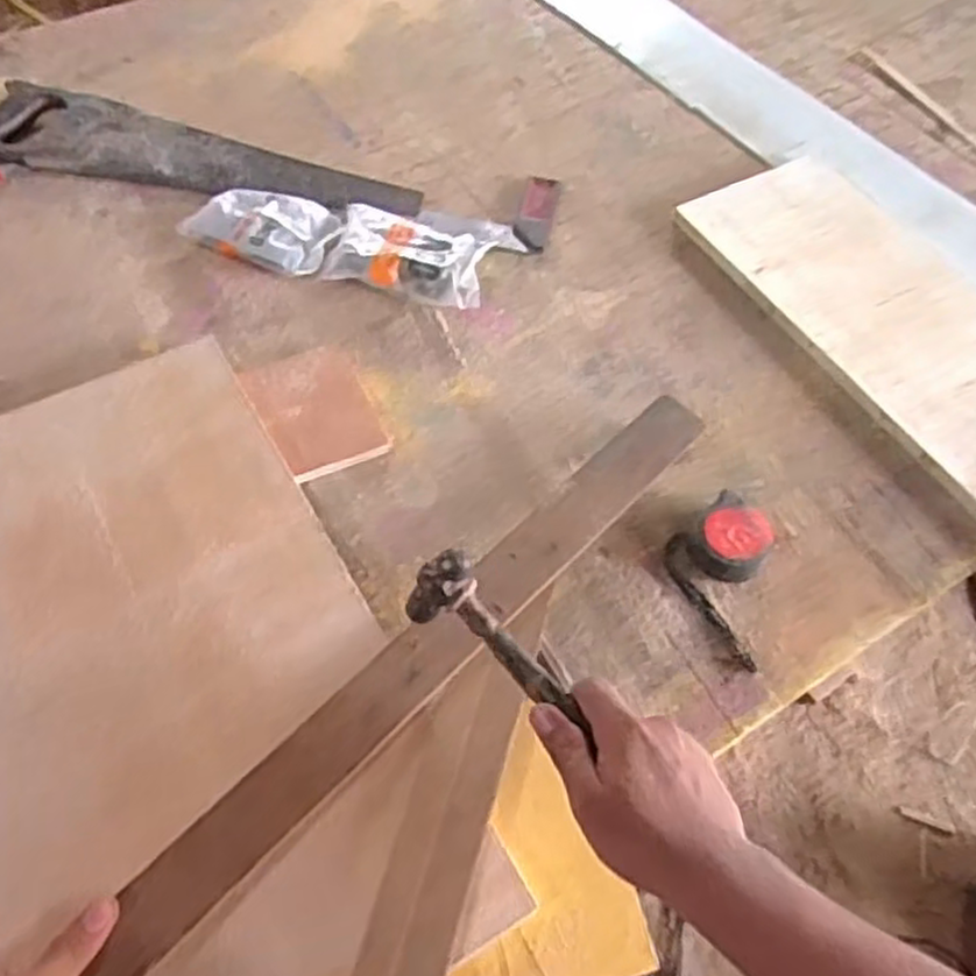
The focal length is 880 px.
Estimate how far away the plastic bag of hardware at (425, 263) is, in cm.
94.3
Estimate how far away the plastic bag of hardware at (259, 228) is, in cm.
95.1
